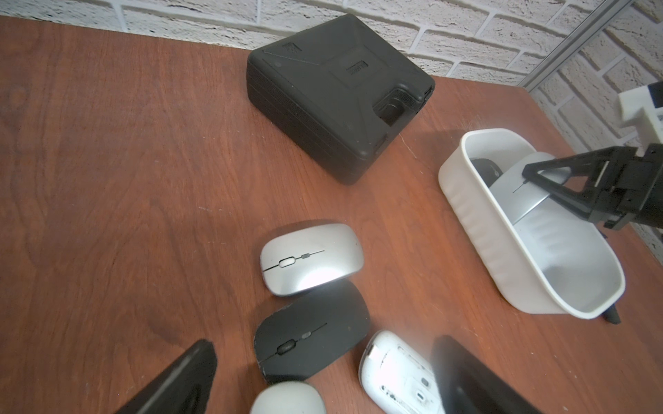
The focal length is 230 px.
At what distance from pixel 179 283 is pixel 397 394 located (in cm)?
21.1

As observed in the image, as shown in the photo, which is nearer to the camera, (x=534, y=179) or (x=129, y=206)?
(x=129, y=206)

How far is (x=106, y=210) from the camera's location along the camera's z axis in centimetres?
21.8

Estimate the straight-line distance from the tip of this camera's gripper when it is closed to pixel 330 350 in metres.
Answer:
0.120

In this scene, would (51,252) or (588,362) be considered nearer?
(51,252)

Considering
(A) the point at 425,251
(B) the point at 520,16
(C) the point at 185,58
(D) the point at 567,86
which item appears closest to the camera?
(A) the point at 425,251

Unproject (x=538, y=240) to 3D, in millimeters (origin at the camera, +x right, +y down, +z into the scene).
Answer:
(338, 43, 370)

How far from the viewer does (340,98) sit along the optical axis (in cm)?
28.1

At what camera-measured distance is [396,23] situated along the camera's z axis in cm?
42.8

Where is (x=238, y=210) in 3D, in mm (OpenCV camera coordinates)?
(-96, -1, 254)

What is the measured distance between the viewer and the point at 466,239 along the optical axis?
1.095 ft

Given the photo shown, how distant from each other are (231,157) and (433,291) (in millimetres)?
286

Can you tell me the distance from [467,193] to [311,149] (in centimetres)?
22.0

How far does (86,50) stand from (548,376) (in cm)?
67.7

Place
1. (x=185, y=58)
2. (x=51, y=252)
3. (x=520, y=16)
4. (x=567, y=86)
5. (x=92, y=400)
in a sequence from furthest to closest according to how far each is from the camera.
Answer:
(x=567, y=86) → (x=520, y=16) → (x=185, y=58) → (x=51, y=252) → (x=92, y=400)

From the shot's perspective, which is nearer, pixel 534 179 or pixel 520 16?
pixel 534 179

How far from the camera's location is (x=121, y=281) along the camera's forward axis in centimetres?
19.8

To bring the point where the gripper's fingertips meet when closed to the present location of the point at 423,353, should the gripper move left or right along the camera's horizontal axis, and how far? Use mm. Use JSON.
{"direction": "right", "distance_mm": 103}

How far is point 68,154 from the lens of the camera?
0.230 meters

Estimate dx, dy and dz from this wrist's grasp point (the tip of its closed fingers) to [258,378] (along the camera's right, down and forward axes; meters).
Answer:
(-0.058, 0.081, 0.101)

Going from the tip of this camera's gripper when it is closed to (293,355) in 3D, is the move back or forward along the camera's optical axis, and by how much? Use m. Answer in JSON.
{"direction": "forward", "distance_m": 0.095}

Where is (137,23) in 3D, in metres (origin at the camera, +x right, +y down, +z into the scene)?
(-0.265, -0.248, 0.325)

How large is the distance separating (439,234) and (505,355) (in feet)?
0.489

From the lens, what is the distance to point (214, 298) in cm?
21.2

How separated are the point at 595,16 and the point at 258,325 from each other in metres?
0.902

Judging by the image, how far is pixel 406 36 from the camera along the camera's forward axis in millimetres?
456

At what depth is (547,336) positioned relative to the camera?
0.997 feet
